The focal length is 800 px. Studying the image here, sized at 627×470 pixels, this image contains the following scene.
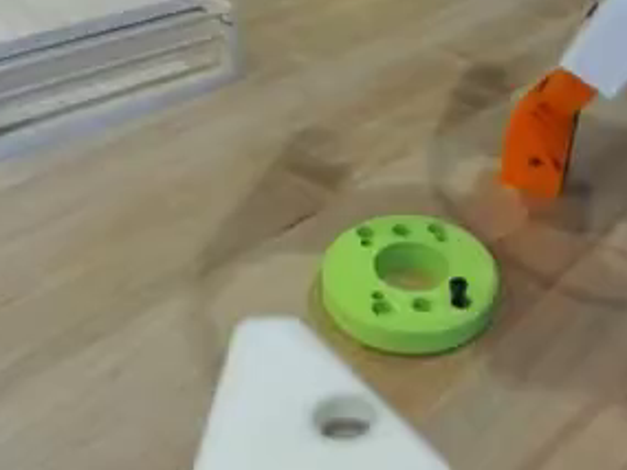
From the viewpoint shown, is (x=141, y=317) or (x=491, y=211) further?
(x=491, y=211)

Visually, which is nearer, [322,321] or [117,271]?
[322,321]

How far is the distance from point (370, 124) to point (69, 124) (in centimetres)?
18.6

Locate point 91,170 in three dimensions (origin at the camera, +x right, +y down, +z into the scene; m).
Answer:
(-0.127, -0.038, 0.496)

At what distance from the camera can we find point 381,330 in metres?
0.372

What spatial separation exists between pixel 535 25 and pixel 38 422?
511 mm

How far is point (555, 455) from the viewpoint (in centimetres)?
33.0

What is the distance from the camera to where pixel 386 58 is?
618 millimetres

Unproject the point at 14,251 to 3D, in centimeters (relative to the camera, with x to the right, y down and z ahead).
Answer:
(-14.9, 0.8, 44.0)

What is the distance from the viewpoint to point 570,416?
1.133 ft

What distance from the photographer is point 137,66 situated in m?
0.555

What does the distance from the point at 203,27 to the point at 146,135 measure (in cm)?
9.3

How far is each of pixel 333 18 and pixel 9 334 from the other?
38.8 cm

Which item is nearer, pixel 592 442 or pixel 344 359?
pixel 592 442

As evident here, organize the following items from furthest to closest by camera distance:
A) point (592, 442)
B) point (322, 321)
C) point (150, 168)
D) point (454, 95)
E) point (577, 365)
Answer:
point (454, 95), point (150, 168), point (322, 321), point (577, 365), point (592, 442)

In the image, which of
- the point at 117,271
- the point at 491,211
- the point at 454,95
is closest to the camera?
the point at 117,271

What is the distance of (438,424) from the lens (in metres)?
0.345

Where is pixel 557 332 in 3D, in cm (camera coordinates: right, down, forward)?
(12.1, 4.9, 38.5)

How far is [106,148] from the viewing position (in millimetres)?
516

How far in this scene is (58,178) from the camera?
0.490m

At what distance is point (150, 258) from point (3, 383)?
0.312ft

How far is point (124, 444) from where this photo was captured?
344 mm

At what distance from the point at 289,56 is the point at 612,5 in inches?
11.79
